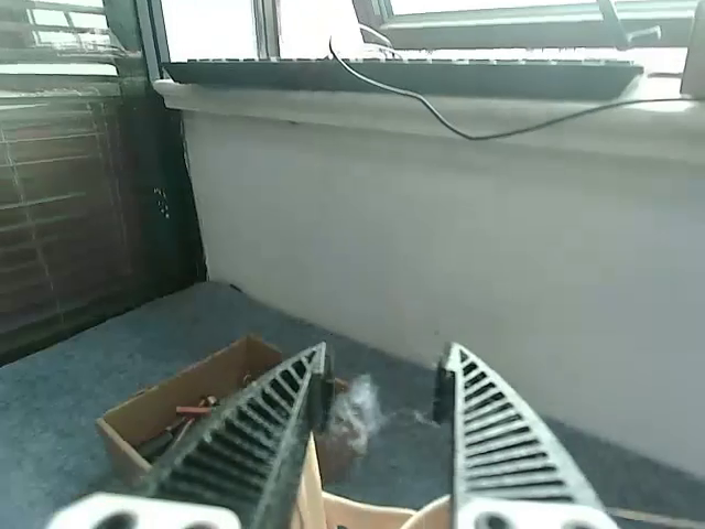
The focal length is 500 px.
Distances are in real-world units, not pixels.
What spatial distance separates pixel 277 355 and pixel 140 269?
0.992ft

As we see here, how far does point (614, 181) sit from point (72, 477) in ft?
1.505

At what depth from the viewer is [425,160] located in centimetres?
41.7

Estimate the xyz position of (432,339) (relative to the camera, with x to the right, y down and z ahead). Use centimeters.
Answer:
(6.6, 7.4, 48.6)

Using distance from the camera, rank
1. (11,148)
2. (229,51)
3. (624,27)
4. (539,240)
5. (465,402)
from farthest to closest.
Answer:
(229,51) → (624,27) → (11,148) → (539,240) → (465,402)

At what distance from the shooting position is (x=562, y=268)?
1.233 feet

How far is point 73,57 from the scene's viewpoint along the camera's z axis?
540 mm

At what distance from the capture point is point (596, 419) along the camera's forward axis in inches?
15.94

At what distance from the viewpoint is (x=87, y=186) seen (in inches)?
22.99

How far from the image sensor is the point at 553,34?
64.5 cm

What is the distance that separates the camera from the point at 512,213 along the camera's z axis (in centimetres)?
38.4

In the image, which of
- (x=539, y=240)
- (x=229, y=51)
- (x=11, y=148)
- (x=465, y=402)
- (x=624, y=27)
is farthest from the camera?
(x=229, y=51)

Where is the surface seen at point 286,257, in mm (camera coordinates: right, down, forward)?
(-91, -9, 584)

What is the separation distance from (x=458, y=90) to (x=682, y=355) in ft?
0.787

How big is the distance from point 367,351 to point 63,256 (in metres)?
0.374

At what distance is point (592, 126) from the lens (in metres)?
0.298

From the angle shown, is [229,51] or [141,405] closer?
[141,405]

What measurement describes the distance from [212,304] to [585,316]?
0.449 metres

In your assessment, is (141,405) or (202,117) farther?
(202,117)

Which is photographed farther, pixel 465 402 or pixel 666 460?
pixel 666 460

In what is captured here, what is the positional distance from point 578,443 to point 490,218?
198mm

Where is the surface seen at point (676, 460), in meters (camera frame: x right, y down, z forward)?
(0.236, 0.147, 0.375)

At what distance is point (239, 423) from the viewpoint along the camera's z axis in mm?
95
